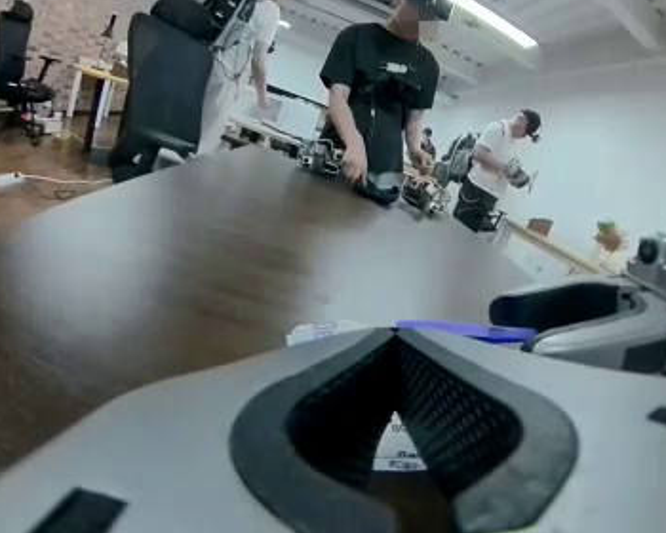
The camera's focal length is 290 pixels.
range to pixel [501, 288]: 0.47 meters.
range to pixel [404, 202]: 0.93 meters.
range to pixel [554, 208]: 2.37 meters.
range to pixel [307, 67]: 4.32 meters.
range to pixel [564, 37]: 1.90 meters.
